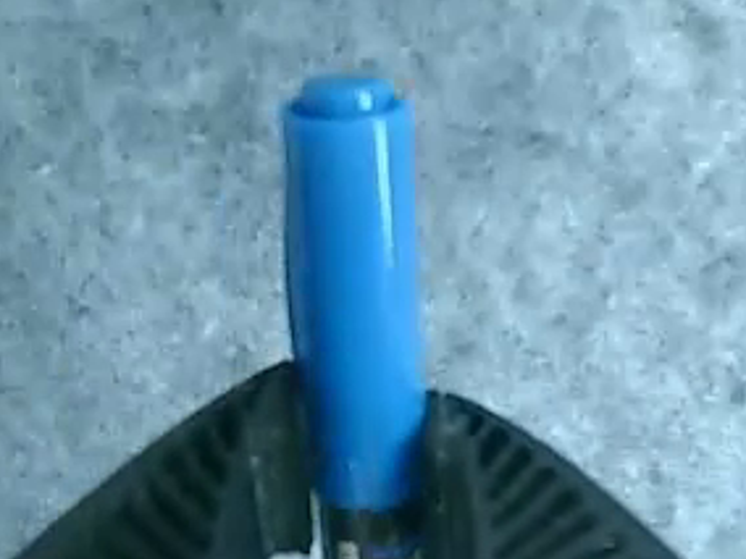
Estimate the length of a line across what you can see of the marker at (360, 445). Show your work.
Real size ≈ 1.1 cm
Edges: (313, 448), (418, 442)
Size in pixels = √((418 - 313)² + (448 - 442)²) = 105 px
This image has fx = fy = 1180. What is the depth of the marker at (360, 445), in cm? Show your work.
Depth = focal length × real size / size in pixels = 1180 × 1.1 / 105 = 12.4 cm
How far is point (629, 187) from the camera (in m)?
0.181
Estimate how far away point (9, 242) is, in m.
0.171
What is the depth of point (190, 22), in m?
0.173
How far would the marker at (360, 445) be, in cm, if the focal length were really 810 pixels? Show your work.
Depth = focal length × real size / size in pixels = 810 × 1.1 / 105 = 8.5 cm
